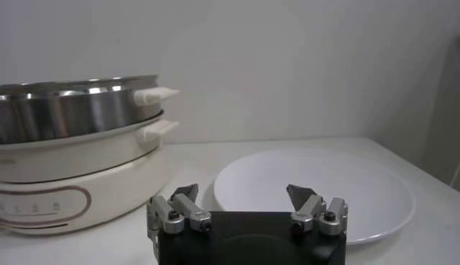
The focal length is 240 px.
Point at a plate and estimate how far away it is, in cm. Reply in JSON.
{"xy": [341, 175], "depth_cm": 46.3}
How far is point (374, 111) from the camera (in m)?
0.69
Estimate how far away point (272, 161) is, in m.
0.53
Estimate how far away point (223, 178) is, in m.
0.44
